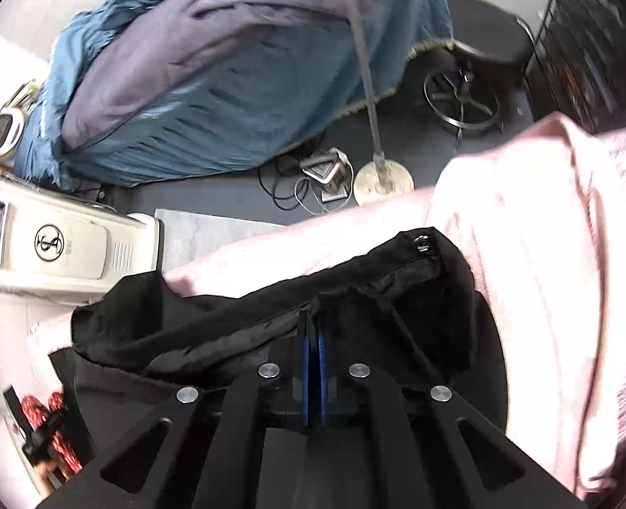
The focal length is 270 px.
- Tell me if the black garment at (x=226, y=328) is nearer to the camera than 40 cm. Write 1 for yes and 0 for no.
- 1
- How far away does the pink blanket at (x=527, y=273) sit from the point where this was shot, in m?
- 0.152 m
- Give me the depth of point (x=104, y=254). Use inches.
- 31.9 in
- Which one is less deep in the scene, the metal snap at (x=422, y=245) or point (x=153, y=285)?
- The metal snap at (x=422, y=245)
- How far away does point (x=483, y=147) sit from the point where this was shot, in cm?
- 86.9 cm
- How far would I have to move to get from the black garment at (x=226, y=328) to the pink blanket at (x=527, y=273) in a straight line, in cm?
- 22.8 cm
